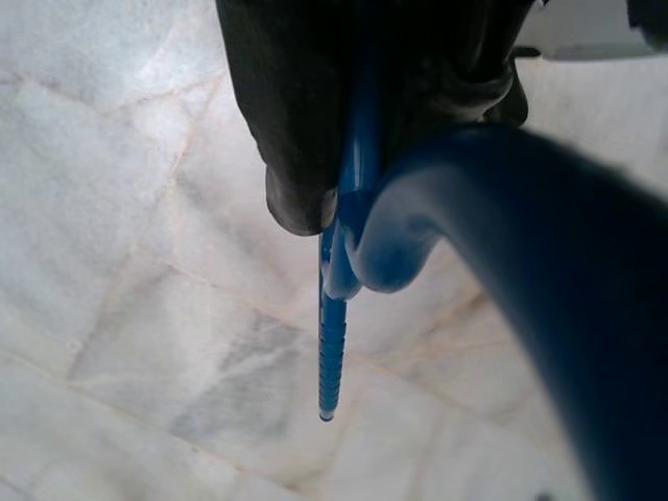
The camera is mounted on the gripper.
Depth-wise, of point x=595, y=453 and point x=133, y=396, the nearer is point x=595, y=453.
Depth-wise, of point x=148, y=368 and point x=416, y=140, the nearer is point x=416, y=140.
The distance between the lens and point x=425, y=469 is 0.67m.
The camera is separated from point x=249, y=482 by 0.66m.
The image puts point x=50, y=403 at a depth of 0.63m.
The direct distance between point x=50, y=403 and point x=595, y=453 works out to 0.79m.
